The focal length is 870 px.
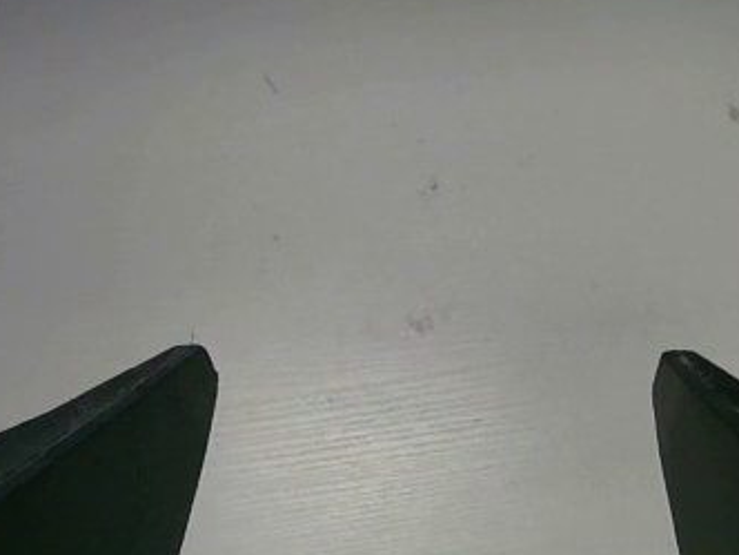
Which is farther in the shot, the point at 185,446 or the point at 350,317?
the point at 350,317

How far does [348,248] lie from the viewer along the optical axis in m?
0.497

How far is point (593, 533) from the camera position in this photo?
0.409 metres

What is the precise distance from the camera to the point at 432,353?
18.17 inches

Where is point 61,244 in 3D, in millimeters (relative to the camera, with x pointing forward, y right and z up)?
(522, -177, 19)

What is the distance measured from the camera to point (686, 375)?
0.124 m

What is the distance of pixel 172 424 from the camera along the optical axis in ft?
0.440

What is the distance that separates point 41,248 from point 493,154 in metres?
0.268

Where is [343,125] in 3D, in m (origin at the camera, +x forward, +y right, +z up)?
(0.537, -0.015, 0.093)

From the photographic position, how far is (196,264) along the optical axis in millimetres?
504

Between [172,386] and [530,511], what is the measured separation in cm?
31.8

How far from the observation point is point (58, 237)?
525 mm

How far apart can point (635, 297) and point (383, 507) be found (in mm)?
173

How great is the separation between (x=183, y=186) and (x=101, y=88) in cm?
10.0

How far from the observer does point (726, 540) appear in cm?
10.4

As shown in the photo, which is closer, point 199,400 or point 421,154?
point 199,400

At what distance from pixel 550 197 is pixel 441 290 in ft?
0.283

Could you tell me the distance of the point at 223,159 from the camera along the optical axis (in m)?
0.536

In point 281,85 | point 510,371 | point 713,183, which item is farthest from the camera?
point 281,85

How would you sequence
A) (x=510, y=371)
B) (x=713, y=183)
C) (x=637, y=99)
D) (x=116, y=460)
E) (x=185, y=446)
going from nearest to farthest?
(x=116, y=460)
(x=185, y=446)
(x=510, y=371)
(x=713, y=183)
(x=637, y=99)

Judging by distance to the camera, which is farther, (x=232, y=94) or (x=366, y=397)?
(x=232, y=94)

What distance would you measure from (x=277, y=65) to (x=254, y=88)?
0.071ft

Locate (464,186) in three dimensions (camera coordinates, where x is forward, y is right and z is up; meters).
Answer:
(0.507, 0.056, 0.053)
